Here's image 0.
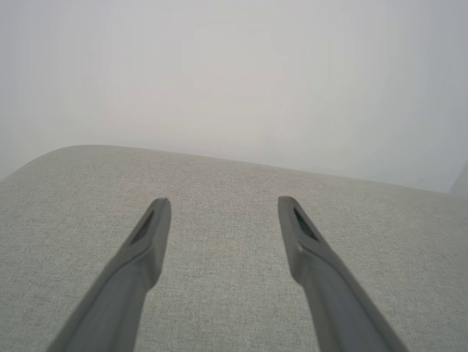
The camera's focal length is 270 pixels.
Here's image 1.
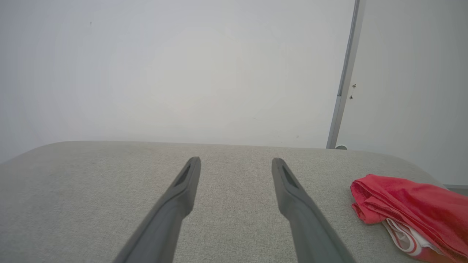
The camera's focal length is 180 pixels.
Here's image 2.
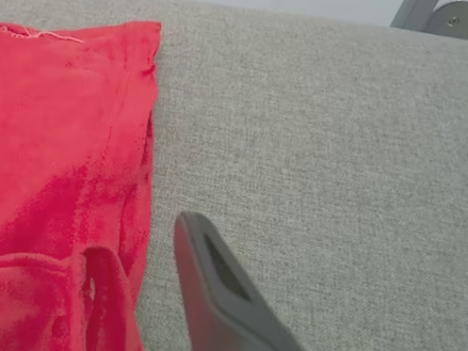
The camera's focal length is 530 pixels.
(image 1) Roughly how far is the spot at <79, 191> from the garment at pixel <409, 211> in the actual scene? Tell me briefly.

roughly 50.6cm

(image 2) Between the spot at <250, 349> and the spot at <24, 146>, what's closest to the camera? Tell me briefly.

The spot at <250, 349>.

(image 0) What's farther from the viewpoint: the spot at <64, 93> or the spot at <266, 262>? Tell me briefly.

The farther one is the spot at <64, 93>.

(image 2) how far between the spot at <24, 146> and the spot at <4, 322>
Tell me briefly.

Straight line: 7.4cm.

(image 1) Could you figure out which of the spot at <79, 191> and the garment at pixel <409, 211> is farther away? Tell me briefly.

the spot at <79, 191>

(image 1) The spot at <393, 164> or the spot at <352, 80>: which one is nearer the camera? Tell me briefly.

The spot at <393, 164>, by the look of it.

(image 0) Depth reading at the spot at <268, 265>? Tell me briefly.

Somewhere near 29.1cm.

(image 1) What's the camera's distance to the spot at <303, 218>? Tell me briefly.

Maybe 6.7cm.

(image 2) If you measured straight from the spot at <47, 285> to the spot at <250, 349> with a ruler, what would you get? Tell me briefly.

About 9.2cm, straight-line.

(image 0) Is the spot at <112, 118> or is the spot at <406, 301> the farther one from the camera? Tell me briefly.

the spot at <112, 118>

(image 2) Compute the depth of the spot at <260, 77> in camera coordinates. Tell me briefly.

Looks like 27.3cm.

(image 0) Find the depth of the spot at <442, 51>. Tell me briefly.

That's 60.8cm.

